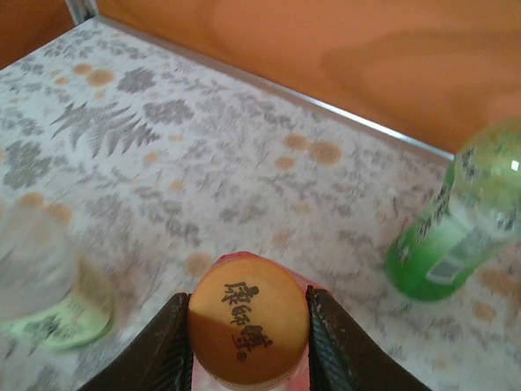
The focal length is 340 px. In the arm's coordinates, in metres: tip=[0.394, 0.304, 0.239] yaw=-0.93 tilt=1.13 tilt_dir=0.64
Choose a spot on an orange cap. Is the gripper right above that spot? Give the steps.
Orange cap: at (248, 329)
Going straight down, the gripper lands at: (247, 308)
Offset right in the picture ≈ 0.000 m
Offset up in the picture ≈ -0.010 m
Picture right, in the arm's axes = (cos(yaw), sin(yaw)) = (cos(-0.93), sin(-0.93)) = (0.598, -0.802)
Picture up, in the arm's axes = (-sin(yaw), cos(yaw)) = (0.802, 0.598)
Move = offset right × picture right + offset up × picture up = 0.000 × (0.598, -0.802) + (-0.010) × (0.802, 0.598) = (-0.008, -0.006) m
New position = tip + move = (0.394, 0.304) + (-0.008, -0.006) = (0.386, 0.298) m
Length of the move = √((-0.008)² + (-0.006)²) = 0.010 m
Lined up (within 0.02 m)? 0.010 < 0.02, so yes
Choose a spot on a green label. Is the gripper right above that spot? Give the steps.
Green label: at (63, 322)
Going straight down, the gripper lands at: (247, 308)
Offset right in the picture ≈ -0.121 m
Offset up in the picture ≈ 0.037 m (as if seen from straight overhead; perspective puts the point's pixel below the landing spot)
Picture right, in the arm's axes = (cos(yaw), sin(yaw)) = (cos(-0.93), sin(-0.93)) = (0.598, -0.802)
Picture up, in the arm's axes = (-sin(yaw), cos(yaw)) = (0.802, 0.598)
Move = offset right × picture right + offset up × picture up = -0.121 × (0.598, -0.802) + 0.037 × (0.802, 0.598) = (-0.043, 0.119) m
New position = tip + move = (0.394, 0.304) + (-0.043, 0.119) = (0.351, 0.423) m
Length of the move = √((-0.043)² + 0.119²) = 0.127 m
Lined up (within 0.02 m)? 0.127 ≥ 0.02, so no
